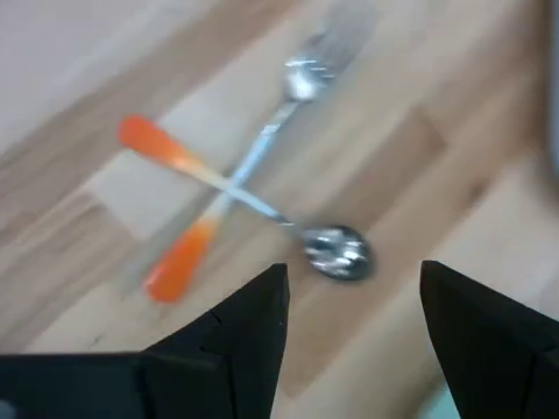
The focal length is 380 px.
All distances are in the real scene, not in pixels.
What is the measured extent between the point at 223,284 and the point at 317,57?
14.8 centimetres

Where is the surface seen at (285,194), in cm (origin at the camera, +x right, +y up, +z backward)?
(0.4, 0.9, -22.9)

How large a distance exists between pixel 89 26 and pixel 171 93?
5.3cm

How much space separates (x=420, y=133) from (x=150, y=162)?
16.9 centimetres

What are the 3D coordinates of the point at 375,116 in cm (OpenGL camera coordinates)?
(6.2, 6.0, -23.8)

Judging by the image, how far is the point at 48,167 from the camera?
8.24 inches

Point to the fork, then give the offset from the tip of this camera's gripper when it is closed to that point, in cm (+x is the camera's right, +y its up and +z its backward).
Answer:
(248, 163), offset (-3.9, 4.7, -11.8)

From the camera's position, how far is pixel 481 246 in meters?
0.252

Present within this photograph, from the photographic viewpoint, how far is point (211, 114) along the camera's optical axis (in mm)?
222

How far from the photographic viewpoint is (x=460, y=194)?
0.817 feet

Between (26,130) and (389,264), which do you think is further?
(389,264)

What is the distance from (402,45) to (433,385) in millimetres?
231

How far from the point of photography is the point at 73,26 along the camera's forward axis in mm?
210

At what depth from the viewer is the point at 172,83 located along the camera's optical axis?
8.60 inches

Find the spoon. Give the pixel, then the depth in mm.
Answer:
(337, 250), 232 mm

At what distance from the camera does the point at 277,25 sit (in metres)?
0.227

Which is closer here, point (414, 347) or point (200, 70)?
point (200, 70)

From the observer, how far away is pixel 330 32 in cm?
23.2
